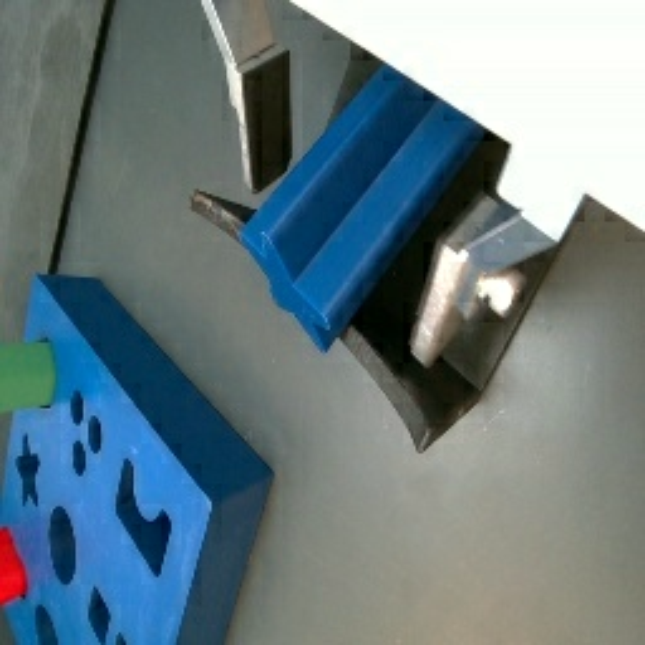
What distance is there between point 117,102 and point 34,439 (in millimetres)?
220

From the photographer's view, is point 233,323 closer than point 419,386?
No

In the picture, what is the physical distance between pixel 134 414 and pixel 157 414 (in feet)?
0.04

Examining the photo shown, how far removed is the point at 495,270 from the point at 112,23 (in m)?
0.37

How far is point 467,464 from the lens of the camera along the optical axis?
17.8 centimetres

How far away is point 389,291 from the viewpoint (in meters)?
0.19

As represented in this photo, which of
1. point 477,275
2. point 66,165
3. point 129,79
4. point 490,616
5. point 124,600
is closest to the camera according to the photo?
point 477,275

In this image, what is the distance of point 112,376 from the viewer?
9.78 inches

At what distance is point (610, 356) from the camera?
5.84 inches

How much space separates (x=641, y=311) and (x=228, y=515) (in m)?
0.20

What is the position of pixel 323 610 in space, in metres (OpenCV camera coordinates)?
(0.005, 0.121, 0.221)

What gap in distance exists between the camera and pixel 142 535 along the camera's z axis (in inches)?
9.55

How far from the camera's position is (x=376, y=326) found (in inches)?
6.36

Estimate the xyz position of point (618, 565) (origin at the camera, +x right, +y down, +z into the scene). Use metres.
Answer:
(0.114, 0.068, 0.148)

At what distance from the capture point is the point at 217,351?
0.27 metres

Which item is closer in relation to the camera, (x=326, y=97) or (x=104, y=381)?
(x=326, y=97)

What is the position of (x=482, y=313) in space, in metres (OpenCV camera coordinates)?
(0.071, -0.004, 0.167)

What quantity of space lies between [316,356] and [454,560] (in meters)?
0.10

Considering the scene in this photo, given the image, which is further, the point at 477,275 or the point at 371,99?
the point at 371,99

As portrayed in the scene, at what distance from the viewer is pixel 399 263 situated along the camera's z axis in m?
0.19

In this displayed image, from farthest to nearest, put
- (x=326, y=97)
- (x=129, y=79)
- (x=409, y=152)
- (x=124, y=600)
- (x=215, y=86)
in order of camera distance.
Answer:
(x=129, y=79)
(x=215, y=86)
(x=124, y=600)
(x=326, y=97)
(x=409, y=152)

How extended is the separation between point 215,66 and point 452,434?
0.23 m

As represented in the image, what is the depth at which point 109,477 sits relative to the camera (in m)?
0.25
